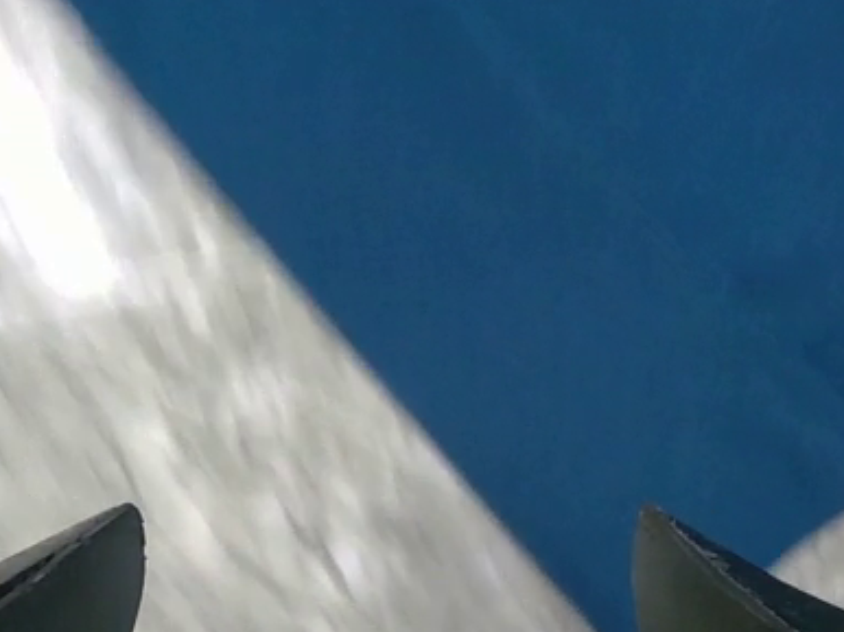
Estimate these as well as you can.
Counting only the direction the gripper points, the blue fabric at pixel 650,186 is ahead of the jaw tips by 0.13 m.
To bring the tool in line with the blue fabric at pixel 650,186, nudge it right.
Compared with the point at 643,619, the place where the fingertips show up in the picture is higher.
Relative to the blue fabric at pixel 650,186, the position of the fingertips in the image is lower.
